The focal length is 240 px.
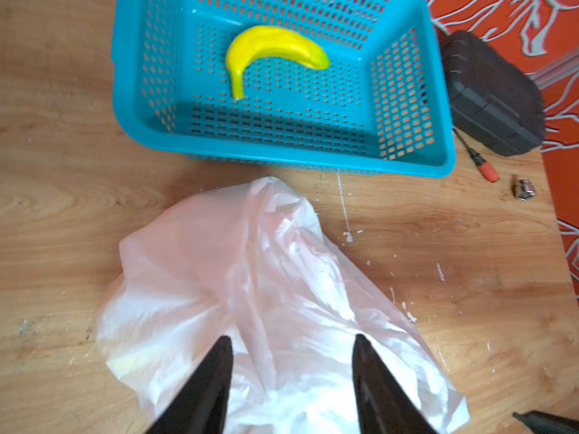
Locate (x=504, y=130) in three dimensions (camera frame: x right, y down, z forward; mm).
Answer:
(391, -147, 435)

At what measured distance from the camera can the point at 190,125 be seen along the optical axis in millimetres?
290

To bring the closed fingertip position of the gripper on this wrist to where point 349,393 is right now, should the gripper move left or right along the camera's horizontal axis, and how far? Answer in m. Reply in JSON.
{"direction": "right", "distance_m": 0.040}

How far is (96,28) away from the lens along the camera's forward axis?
275mm

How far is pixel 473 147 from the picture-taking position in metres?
0.477

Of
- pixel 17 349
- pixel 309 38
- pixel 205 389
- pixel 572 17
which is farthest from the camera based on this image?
pixel 572 17

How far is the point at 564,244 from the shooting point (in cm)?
58.6

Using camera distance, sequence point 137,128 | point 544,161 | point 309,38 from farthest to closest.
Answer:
point 544,161 > point 309,38 > point 137,128

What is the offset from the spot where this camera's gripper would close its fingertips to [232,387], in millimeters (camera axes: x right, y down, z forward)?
(-32, 43, 47)

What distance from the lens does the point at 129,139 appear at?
269mm

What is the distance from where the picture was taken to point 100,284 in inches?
9.45

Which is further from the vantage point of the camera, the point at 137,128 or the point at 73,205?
the point at 73,205

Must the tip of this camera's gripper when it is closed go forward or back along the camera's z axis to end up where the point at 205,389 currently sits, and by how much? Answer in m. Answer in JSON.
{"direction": "back", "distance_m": 0.026}

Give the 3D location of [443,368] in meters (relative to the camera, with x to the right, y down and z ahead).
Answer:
(0.225, 0.207, 0.361)

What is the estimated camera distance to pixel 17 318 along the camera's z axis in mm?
216

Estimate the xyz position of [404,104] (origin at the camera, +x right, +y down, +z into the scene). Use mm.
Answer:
(163, -150, 342)

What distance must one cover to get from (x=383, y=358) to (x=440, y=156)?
23.6 cm

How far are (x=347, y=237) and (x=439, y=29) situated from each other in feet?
1.521

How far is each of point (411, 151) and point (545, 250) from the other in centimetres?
42.8

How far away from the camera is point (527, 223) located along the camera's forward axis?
0.497 metres

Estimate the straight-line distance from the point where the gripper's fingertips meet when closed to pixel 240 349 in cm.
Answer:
6.9

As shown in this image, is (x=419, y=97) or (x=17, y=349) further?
(x=419, y=97)

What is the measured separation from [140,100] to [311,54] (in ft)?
0.809

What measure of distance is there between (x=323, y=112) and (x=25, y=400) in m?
0.426

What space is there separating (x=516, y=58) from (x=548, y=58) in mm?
87

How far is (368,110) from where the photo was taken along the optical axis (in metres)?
0.389

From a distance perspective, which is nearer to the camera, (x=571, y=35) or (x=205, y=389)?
(x=205, y=389)
